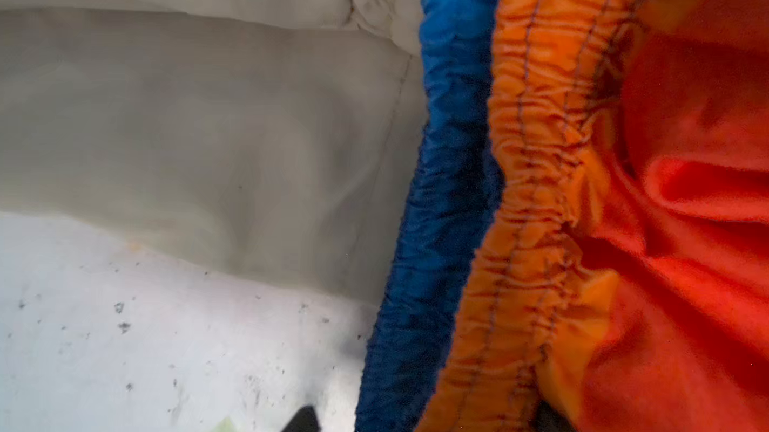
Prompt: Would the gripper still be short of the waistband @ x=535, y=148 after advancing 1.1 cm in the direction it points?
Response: yes

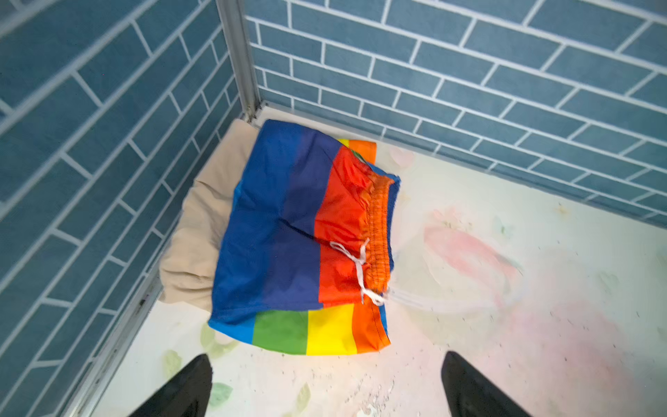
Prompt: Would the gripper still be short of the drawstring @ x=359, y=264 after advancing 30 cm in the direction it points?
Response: no

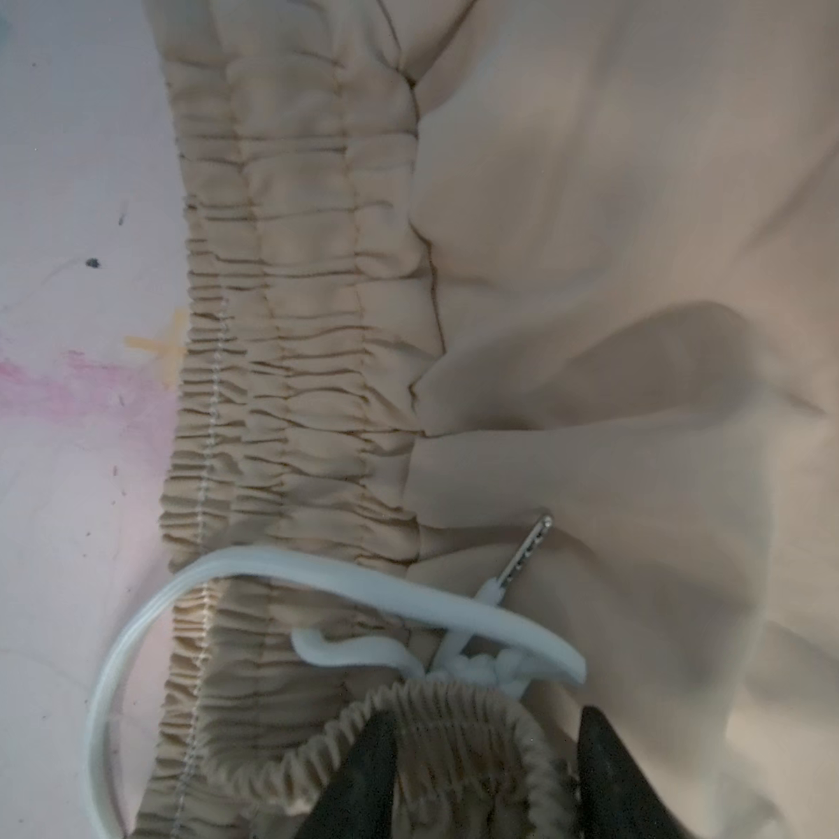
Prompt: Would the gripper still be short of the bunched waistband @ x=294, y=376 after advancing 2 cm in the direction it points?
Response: yes

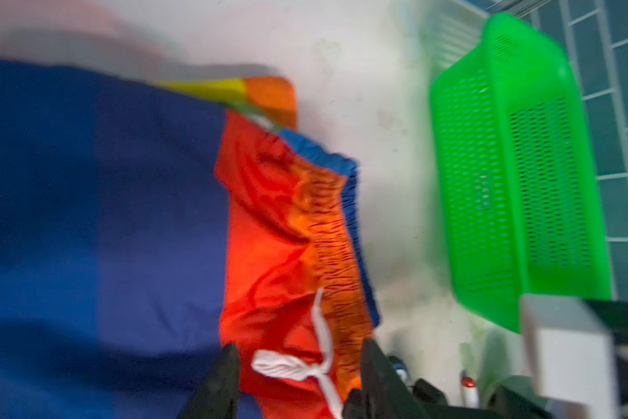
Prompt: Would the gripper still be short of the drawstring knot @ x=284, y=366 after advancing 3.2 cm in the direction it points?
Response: yes

